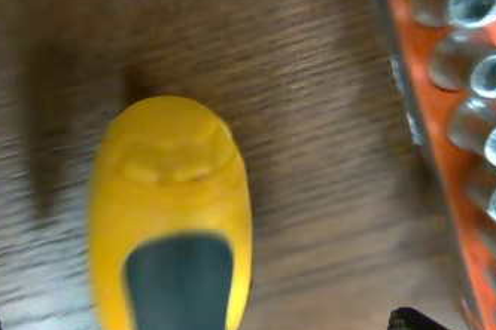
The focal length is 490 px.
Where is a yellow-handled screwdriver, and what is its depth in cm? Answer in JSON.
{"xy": [172, 220], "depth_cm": 7.3}
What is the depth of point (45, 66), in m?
0.092
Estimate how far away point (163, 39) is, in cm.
9.0
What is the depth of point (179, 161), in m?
0.072
